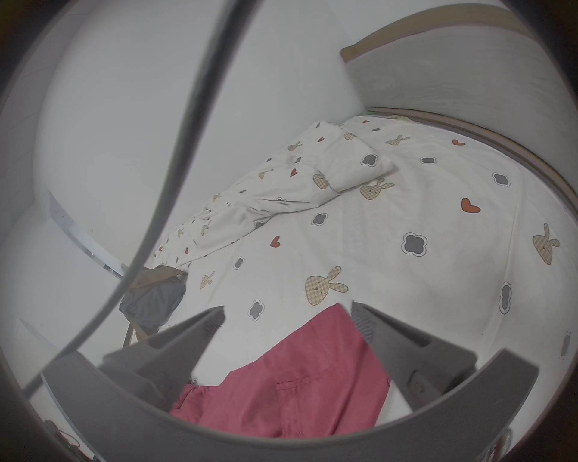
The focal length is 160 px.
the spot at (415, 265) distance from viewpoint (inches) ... 8.0
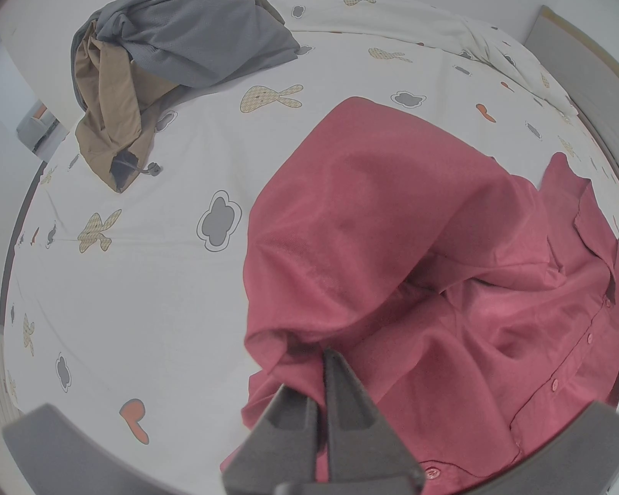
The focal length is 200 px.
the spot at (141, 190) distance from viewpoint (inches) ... 6.9
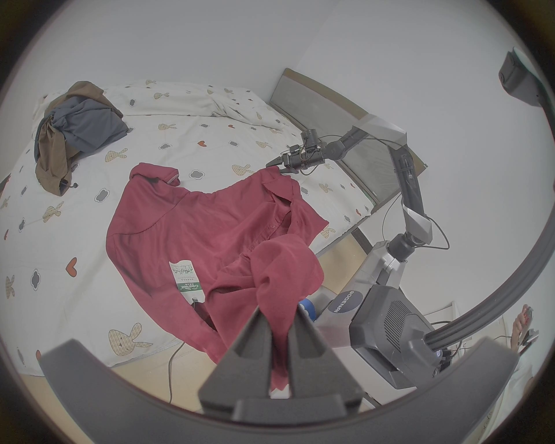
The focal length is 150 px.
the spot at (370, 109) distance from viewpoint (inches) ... 33.3
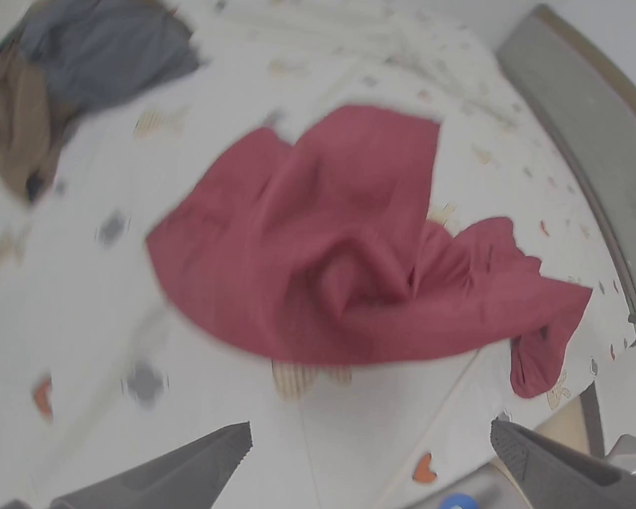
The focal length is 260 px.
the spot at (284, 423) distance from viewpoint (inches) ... 8.4
